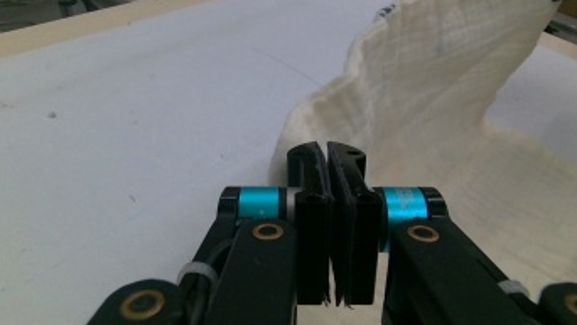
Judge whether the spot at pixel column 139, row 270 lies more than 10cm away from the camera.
Yep.

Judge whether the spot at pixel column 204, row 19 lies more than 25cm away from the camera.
Yep.

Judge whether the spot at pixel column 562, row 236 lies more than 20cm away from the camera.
Yep.

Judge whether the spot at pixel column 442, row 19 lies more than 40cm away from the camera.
Nope.

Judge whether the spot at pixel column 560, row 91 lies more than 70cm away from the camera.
Nope.

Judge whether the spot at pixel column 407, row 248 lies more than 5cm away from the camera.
Yep.

